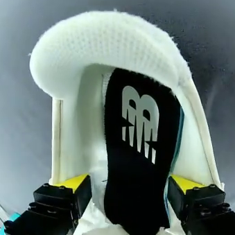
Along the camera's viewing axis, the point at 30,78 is 17.3 centimeters out.
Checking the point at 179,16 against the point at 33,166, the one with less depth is the point at 179,16.
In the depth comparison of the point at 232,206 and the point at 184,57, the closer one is the point at 184,57.
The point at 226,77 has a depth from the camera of 11.5 centimeters.
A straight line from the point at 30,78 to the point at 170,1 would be 19.7 centimeters long.
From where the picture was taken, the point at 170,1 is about 10.8 centimeters away.
